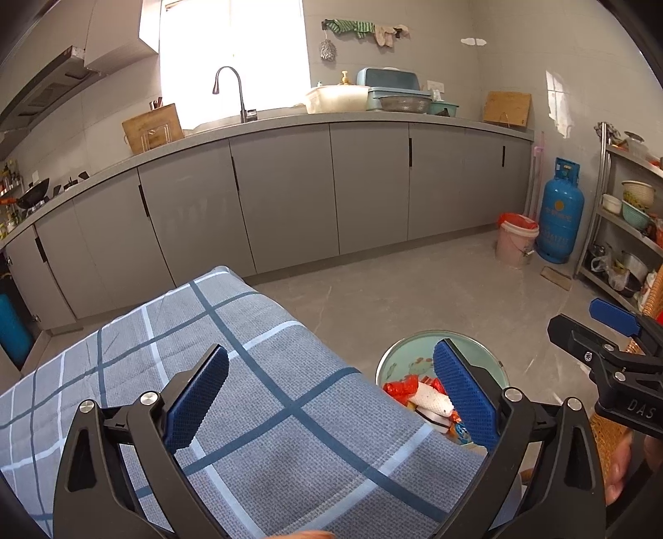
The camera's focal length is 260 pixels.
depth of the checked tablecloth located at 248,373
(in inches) about 10.2 inches
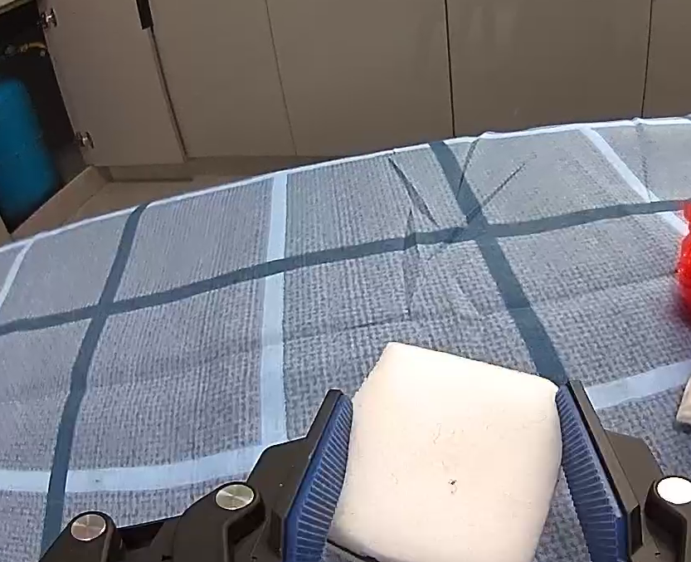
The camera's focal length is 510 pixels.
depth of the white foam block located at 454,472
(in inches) about 4.3 inches
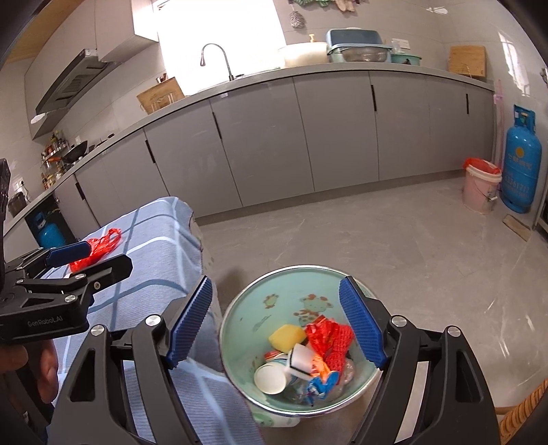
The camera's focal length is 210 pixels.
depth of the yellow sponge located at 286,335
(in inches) about 13.6 inches
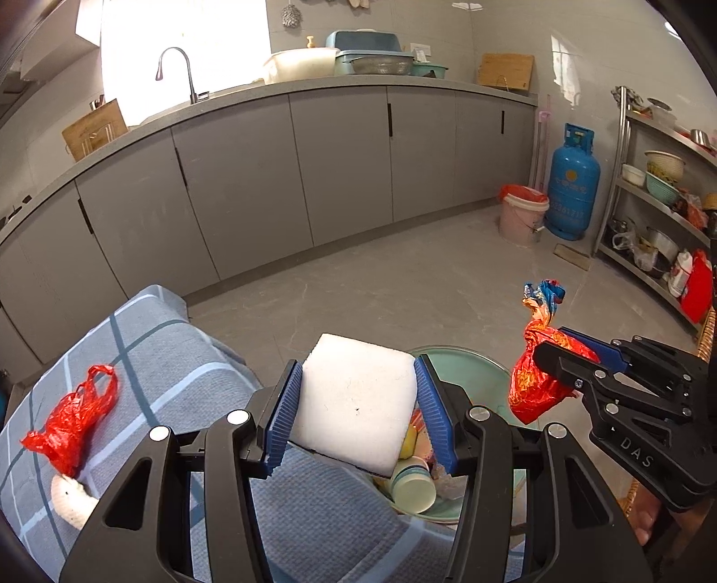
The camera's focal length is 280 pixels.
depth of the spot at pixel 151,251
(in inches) about 32.8 inches
